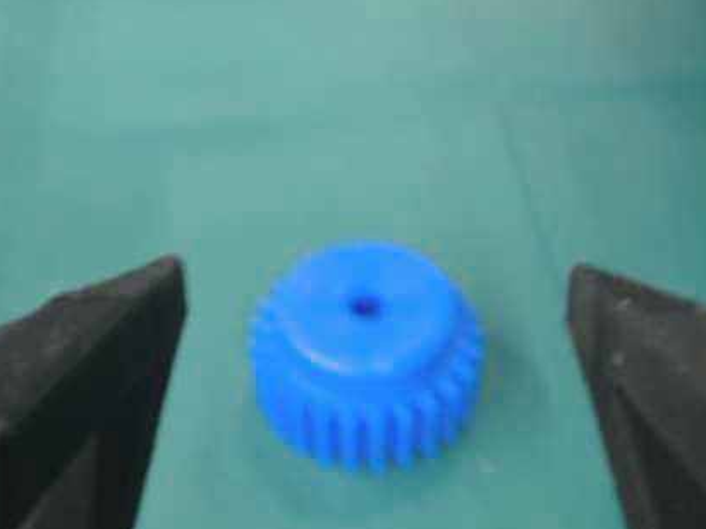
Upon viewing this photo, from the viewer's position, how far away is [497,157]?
0.492m

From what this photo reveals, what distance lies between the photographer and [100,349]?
0.120 meters

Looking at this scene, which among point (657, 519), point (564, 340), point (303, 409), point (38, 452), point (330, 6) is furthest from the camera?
point (330, 6)

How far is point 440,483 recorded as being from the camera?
0.373 m

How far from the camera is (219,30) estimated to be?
56.1 cm

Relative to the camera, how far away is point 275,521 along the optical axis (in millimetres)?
364

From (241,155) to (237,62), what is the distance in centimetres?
6.8

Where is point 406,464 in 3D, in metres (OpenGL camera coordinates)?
(0.018, -0.067, -0.376)

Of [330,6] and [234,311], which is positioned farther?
[330,6]

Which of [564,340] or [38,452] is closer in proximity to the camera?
[38,452]

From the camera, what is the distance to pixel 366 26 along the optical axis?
0.561 meters

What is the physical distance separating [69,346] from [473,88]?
0.427m

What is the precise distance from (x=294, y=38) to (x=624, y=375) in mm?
439

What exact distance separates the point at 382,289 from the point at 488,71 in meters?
0.195

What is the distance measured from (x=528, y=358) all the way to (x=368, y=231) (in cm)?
9.0

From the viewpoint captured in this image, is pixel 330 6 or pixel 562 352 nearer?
pixel 562 352

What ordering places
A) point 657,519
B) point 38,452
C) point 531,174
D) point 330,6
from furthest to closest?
point 330,6, point 531,174, point 657,519, point 38,452

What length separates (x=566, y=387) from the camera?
1.315 feet

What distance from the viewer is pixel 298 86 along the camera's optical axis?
1.734 feet

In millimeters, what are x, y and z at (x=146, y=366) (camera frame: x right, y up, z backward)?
(-25, -12, -137)

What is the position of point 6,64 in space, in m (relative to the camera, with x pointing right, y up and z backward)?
(-0.166, 0.096, -0.540)

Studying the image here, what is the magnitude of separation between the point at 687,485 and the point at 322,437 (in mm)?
252

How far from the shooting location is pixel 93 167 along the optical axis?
0.491 m
